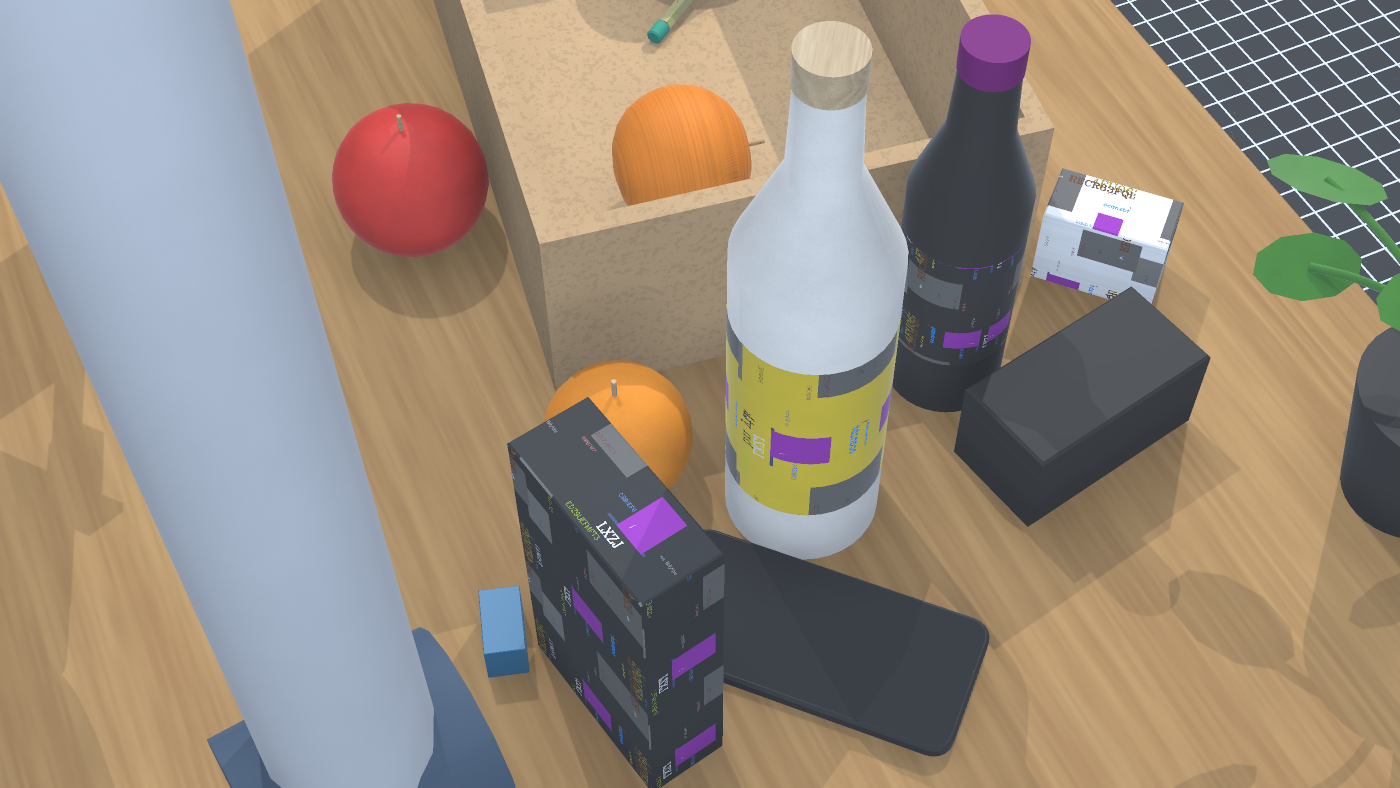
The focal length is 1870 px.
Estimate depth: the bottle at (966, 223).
About 85.2cm.
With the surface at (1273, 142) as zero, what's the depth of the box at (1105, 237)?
About -95.8cm.
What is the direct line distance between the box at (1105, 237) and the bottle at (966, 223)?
About 15.1cm.
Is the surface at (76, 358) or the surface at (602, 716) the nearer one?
The surface at (602, 716).
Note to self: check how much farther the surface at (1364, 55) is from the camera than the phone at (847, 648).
About 113.1cm.
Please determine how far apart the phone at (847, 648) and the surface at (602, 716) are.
About 12.0cm.
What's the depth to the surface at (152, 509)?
About 56.2cm.
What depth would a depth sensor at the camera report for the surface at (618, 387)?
About 89.3cm.
